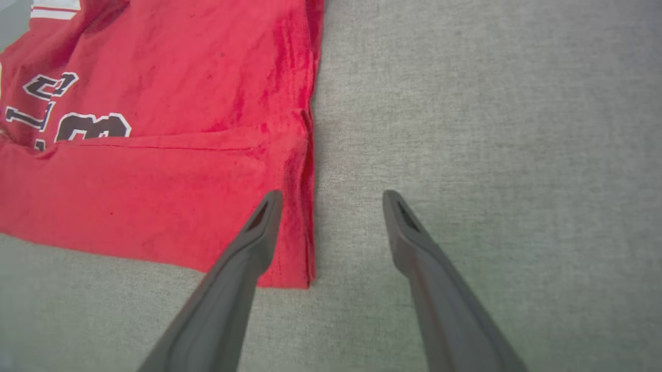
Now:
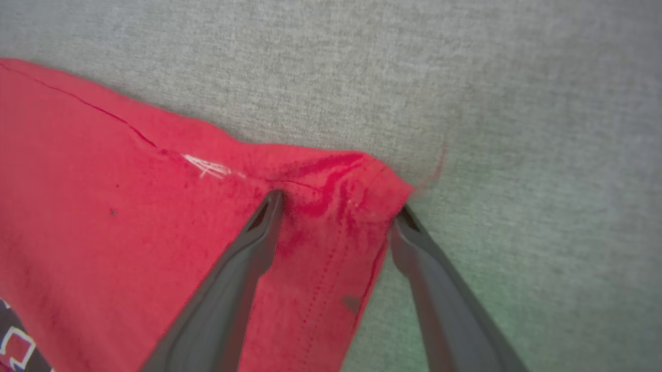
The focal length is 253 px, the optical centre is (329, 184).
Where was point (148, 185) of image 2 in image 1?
[206, 68]
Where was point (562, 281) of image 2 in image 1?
[467, 38]
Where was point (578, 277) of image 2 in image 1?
[475, 33]
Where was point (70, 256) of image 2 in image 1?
[141, 130]
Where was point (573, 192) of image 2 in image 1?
out of view
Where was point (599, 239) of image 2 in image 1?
[478, 13]
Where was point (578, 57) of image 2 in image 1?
out of view
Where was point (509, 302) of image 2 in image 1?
[439, 57]
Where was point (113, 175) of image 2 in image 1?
[182, 71]
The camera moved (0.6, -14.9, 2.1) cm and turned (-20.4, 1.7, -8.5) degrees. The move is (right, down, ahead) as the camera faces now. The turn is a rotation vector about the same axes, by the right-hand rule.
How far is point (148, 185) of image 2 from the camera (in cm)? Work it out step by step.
Match in image 1: (206, 68)
Lens distortion: small
Without the rotation = (206, 68) rotated by (20.4, -1.7, 8.5) degrees = (189, -99)
Shift in y = -99 - 185 = -284 px
Pixels from centre = -99 - 184 = -283 px
Depth = (focal length * move down - pixels from centre * move ahead) / shift = (253 * (-14.9) - (-283) * 2.1) / (-284) = (-3769.7 - (-594.3)) / (-284) = -3175.4 / (-284) = 11.2 cm
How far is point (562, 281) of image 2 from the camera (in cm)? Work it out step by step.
Match in image 1: (467, 38)
Lens distortion: too large to triangulate
Depth ~ 8.6 cm
